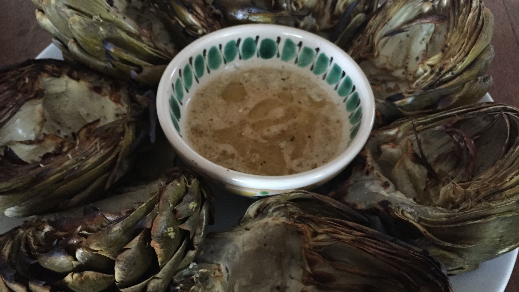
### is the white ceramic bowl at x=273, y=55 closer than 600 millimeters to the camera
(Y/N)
Y

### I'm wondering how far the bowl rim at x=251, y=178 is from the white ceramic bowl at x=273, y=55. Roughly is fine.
99 millimeters

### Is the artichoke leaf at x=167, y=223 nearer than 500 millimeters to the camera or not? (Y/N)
Y

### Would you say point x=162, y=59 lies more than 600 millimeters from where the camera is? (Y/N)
N

